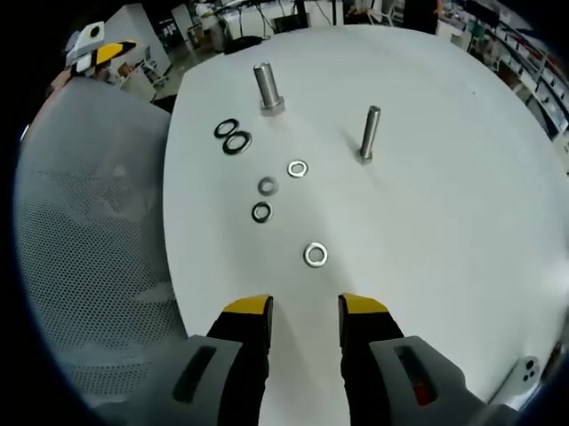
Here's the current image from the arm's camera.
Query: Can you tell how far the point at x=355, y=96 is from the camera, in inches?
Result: Roughly 8.0 inches.
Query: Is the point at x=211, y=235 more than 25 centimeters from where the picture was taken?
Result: No.
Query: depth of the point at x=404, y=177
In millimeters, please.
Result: Roughly 153 millimeters.
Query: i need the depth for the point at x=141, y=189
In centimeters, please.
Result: Roughly 20.5 centimeters.
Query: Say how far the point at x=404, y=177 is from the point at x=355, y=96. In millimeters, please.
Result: Roughly 132 millimeters.
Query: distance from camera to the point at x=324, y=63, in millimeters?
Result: Roughly 252 millimeters.
